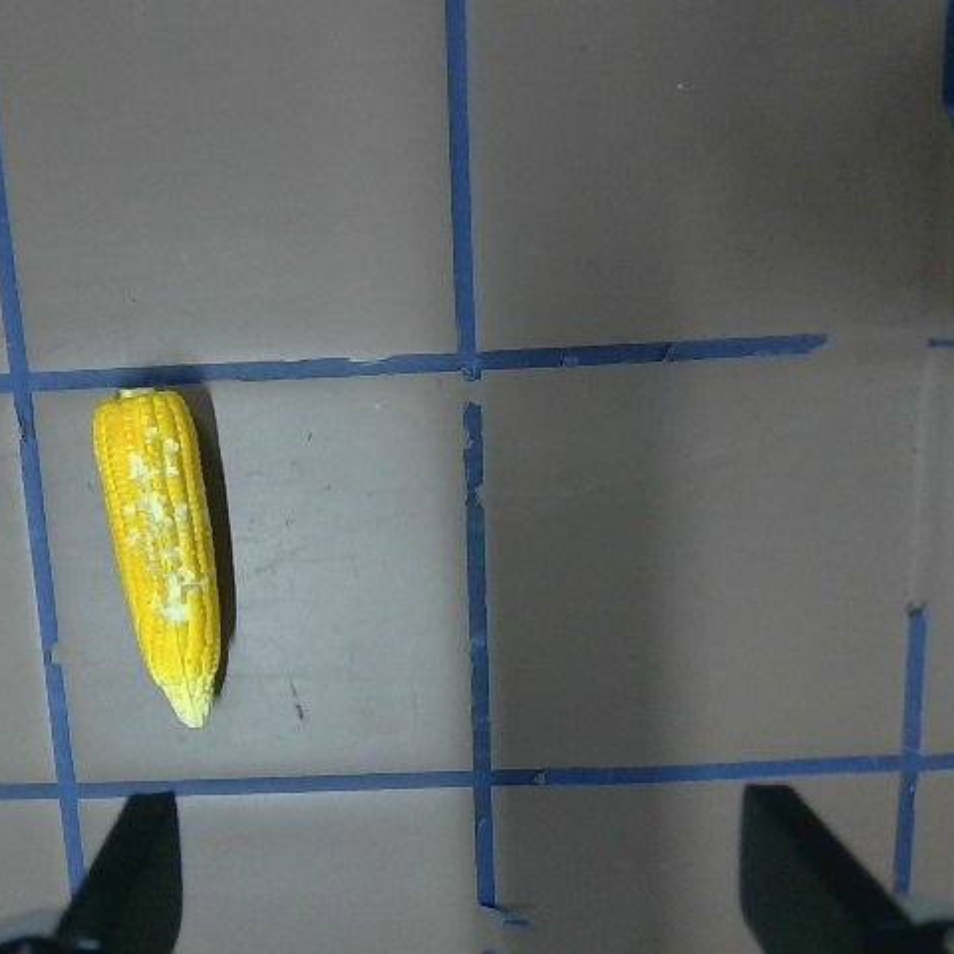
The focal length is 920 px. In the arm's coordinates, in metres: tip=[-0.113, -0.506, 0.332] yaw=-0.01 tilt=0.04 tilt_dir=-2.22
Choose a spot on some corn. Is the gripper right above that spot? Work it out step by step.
Corn: at (144, 428)
Where the gripper would land: (422, 499)
Error right in the image ≈ -0.133 m
Error up in the image ≈ 0.045 m
Image right, in the arm's axes = (cos(yaw), sin(yaw)) = (cos(-0.01), sin(-0.01)) = (1.000, -0.010)
Image up, in the arm's axes = (-sin(yaw), cos(yaw)) = (0.010, 1.000)
Move = error right × image right + error up × image up = -0.133 × (1.000, -0.010) + 0.045 × (0.010, 1.000) = (-0.133, 0.046) m
New position = tip + move = (-0.113, -0.506) + (-0.133, 0.046) = (-0.246, -0.460) m
Length of the move = √((-0.133)² + 0.046²) = 0.141 m
Lined up (within 0.02 m)? 0.141 ≥ 0.02, so no
